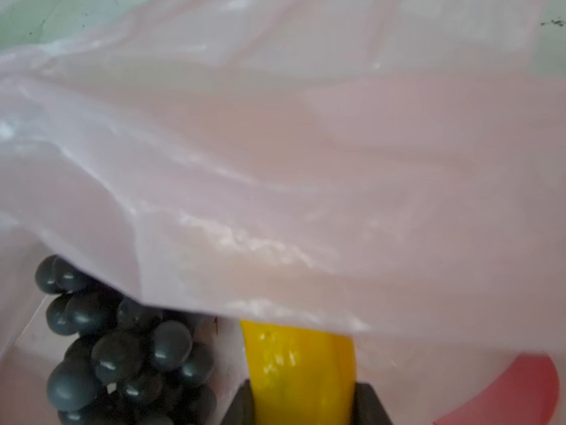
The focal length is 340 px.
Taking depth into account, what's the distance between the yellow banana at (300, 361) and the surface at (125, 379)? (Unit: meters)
0.102 meters
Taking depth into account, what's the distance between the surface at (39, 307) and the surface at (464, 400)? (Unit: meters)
0.228 meters
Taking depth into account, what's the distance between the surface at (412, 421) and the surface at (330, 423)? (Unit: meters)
0.113 meters
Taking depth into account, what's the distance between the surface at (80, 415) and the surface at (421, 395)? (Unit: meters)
0.152 meters
